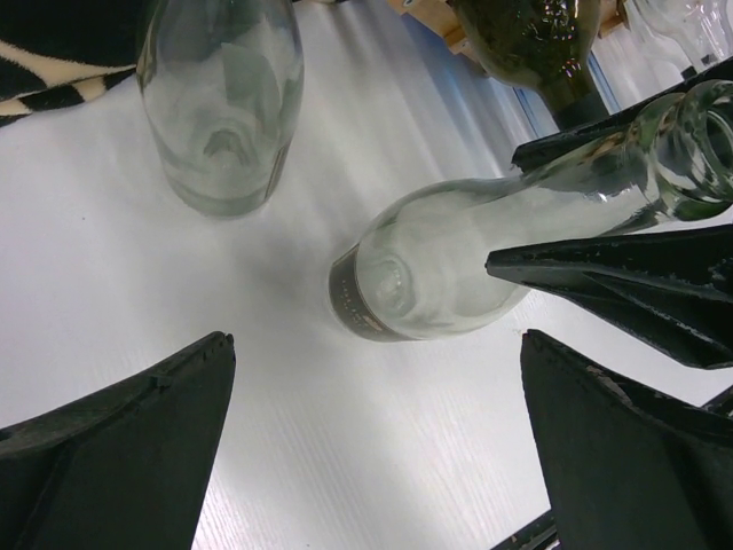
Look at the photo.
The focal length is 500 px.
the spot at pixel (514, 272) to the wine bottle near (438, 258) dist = 0.057 m
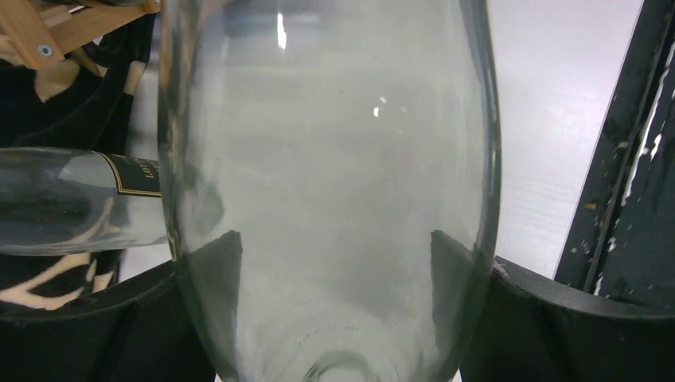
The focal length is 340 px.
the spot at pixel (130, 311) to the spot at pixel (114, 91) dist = 0.391 m
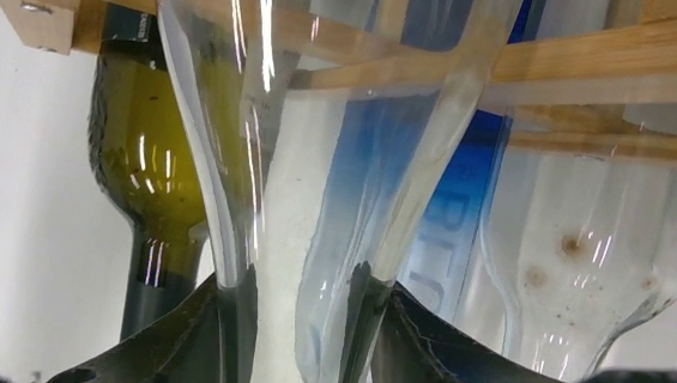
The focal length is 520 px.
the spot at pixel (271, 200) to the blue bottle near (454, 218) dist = 0.174 m
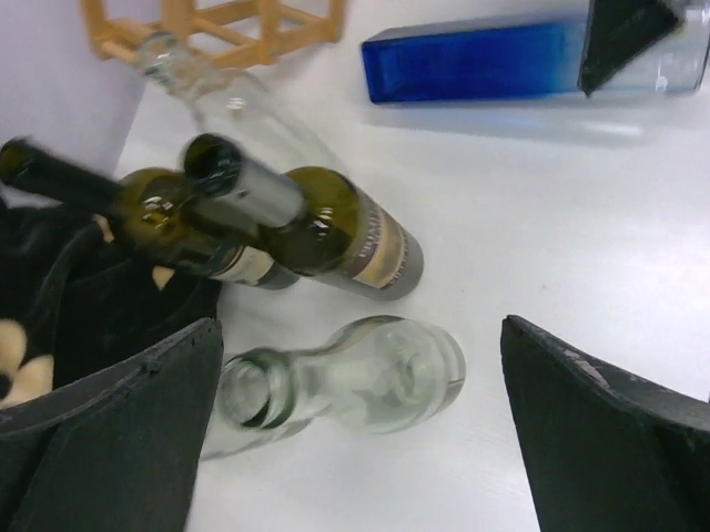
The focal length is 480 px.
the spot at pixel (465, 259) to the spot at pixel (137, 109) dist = 0.496 m
